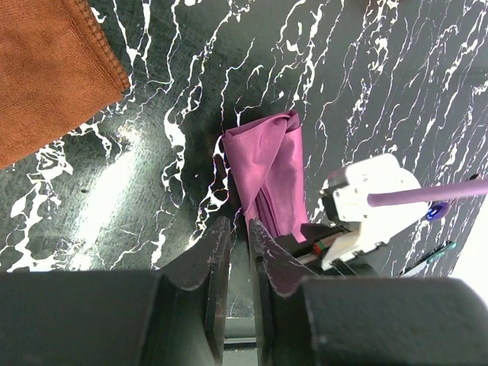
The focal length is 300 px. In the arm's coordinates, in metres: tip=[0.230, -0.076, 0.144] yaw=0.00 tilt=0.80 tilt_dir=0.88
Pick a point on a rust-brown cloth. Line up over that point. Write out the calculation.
Rust-brown cloth: at (62, 72)
Going straight down, the gripper lands at: (156, 169)
Error right in the picture ≈ -0.063 m
Error up in the picture ≈ 0.075 m
Picture right, in the arm's axes = (cos(yaw), sin(yaw)) = (cos(0.00), sin(0.00)) = (1.000, 0.000)
Picture up, in the arm's axes = (-sin(yaw), cos(yaw)) = (0.000, 1.000)
Move = error right * picture right + error up * picture up = -0.063 * (1.000, 0.000) + 0.075 * (0.000, 1.000) = (-0.063, 0.075) m
Goal = tip + move = (0.230, -0.076) + (-0.063, 0.075) = (0.167, -0.001) m
Length of the move = sqrt((-0.063)^2 + 0.075^2) = 0.098 m
Lined up before moving (within 0.02 m)? 0.098 >= 0.02, so no
